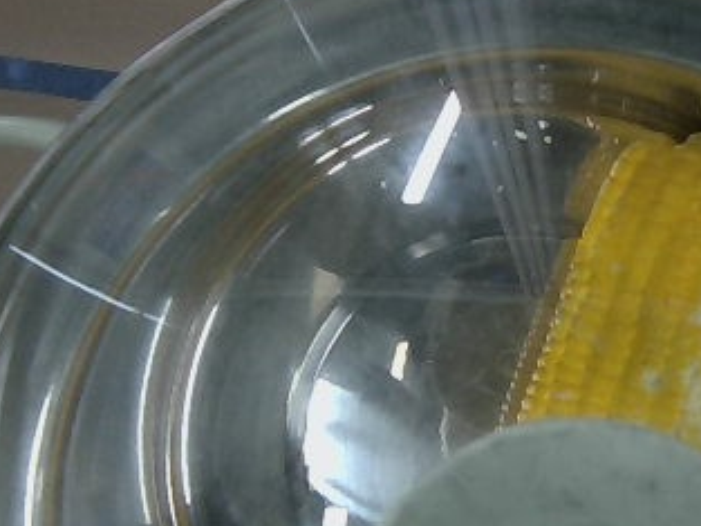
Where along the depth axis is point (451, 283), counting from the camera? 11.6 in
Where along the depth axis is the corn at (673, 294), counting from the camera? 9.2 in
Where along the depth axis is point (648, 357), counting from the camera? 9.2 in
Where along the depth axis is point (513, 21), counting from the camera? 8.1 in
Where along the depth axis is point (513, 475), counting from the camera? 6.7 in
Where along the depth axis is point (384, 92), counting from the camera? 8.7 in
